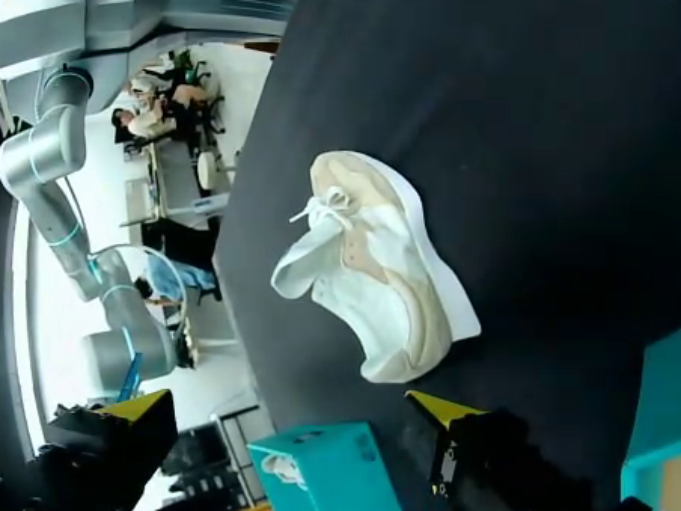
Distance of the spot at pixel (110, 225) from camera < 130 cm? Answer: nope
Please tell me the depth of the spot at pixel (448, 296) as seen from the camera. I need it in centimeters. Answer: 29.6 cm.
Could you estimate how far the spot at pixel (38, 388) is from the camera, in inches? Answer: Approximately 72.9 in.
